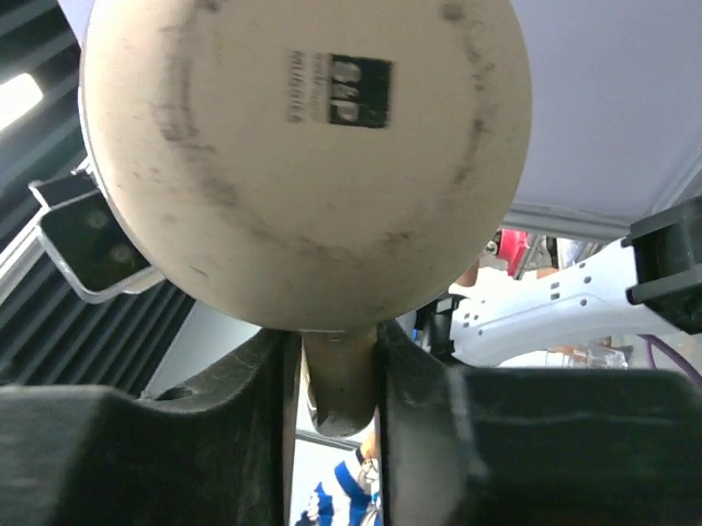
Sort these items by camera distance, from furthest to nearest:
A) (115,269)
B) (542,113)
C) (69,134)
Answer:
(69,134) > (542,113) > (115,269)

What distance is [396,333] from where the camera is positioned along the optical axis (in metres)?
0.11

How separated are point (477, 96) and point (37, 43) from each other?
2649 millimetres

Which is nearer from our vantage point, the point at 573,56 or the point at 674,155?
the point at 573,56

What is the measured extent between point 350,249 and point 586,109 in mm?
558

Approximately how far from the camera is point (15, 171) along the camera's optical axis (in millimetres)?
1908

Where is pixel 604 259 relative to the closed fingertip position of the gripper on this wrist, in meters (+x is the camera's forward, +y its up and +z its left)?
(0.181, 0.017, -0.193)

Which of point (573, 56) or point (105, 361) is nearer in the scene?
point (573, 56)

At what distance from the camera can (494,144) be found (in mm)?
85

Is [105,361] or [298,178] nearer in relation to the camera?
[298,178]

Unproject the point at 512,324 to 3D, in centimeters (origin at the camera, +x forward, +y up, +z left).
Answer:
(42.2, -6.4, -15.0)

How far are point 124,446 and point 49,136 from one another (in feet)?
8.49

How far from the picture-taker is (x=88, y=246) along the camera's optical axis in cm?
17.6

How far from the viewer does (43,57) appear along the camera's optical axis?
202.1cm

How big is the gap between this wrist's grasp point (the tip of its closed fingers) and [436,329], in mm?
356

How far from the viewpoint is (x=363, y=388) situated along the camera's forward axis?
115 mm

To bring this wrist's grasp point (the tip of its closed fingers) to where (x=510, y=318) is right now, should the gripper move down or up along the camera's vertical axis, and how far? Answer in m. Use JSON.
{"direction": "down", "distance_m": 0.041}

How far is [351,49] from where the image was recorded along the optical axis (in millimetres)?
76

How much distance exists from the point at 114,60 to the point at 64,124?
259.2cm

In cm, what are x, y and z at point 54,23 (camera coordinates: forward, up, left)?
(209.7, 116.2, 149.8)

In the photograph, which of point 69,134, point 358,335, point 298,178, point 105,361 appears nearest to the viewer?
point 298,178

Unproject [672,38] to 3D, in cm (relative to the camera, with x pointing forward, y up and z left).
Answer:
(44.4, 23.0, -32.6)

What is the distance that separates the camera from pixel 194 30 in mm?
75

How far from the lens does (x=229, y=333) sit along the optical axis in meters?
3.64

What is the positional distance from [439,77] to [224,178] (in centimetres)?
4.4

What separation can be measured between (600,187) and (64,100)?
2.52m

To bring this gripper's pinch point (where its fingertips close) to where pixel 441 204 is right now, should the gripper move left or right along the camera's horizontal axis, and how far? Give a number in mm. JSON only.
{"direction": "right", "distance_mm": 19}
